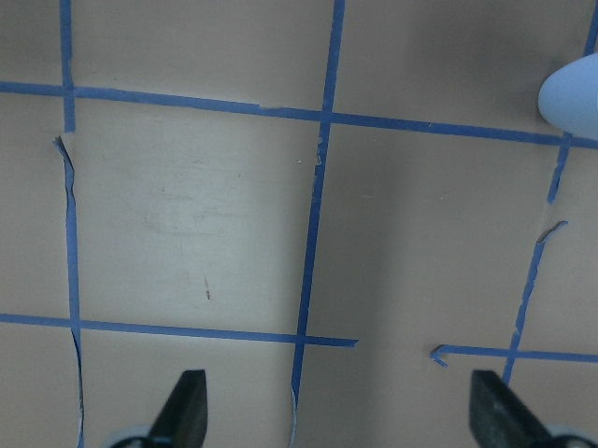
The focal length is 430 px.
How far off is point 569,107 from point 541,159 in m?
0.080

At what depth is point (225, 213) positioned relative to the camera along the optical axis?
0.437 m

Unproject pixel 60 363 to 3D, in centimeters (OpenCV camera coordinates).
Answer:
(-26.7, 15.4, 47.4)

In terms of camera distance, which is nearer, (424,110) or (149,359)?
(424,110)

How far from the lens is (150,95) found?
1.330ft

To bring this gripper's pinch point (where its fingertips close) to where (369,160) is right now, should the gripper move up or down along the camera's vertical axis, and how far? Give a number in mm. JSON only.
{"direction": "up", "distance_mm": 121}

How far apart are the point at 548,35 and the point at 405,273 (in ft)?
0.873

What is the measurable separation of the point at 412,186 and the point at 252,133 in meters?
0.168

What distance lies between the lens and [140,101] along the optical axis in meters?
0.407

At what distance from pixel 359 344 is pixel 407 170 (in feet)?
0.654

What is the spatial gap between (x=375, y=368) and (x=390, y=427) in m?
0.084

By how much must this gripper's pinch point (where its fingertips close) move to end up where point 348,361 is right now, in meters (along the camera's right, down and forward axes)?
(0.039, 0.097, 0.326)

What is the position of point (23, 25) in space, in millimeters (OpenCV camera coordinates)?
(-251, -178, 385)

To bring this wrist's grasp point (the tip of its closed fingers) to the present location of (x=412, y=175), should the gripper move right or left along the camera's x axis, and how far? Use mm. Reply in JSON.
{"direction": "right", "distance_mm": 98}

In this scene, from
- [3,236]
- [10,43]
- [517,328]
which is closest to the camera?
[10,43]

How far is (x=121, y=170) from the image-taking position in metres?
0.422

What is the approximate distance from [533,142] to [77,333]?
1.689ft

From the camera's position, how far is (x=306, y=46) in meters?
0.399

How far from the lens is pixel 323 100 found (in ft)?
1.353

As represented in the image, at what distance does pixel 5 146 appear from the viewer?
41.2cm

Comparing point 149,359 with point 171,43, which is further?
point 149,359

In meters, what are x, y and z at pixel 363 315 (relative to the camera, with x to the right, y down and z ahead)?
(0.066, 0.101, 0.472)

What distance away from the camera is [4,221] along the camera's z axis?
431 mm

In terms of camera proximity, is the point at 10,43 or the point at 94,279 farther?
the point at 94,279

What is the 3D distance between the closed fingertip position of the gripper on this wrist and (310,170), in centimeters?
29.1

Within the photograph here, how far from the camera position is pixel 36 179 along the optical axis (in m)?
0.421

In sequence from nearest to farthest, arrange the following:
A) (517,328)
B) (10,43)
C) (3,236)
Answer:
(10,43)
(3,236)
(517,328)
